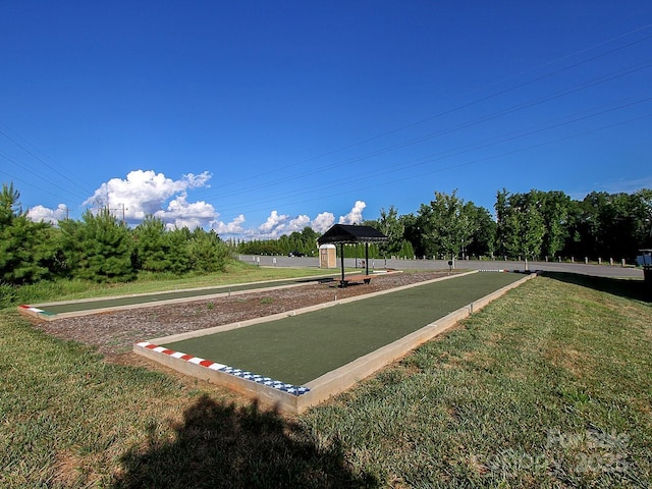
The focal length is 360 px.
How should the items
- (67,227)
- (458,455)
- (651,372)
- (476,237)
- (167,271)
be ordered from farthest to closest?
(476,237) > (167,271) > (67,227) > (651,372) > (458,455)

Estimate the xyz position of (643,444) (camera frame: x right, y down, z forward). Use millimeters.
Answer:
(2310, 1457, 2619)

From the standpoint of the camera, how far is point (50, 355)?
5195mm

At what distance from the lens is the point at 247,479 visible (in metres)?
2.33

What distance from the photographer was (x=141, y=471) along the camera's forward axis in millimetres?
2436

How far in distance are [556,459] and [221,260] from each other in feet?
74.8

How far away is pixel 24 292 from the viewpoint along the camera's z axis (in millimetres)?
12117

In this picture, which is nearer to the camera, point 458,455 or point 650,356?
point 458,455

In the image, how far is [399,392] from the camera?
11.6 ft

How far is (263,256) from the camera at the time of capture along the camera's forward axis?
207ft

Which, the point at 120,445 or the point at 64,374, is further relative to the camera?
the point at 64,374

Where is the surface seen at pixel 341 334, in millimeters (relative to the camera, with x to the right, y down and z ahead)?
(252, 1440, 5746)

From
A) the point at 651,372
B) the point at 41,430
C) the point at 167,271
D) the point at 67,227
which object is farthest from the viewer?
the point at 167,271

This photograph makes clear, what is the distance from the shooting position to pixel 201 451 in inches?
104

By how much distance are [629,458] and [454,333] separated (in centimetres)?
343

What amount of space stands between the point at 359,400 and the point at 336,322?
334 cm

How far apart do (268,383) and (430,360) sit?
2.13 meters

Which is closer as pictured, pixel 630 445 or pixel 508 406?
pixel 630 445

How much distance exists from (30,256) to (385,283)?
13.1 m

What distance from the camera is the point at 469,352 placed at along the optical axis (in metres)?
4.86

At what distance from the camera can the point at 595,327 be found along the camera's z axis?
6.52 metres

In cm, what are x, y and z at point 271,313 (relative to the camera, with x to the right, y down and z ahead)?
(-123, 155, 812)

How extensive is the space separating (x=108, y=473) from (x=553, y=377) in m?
4.22
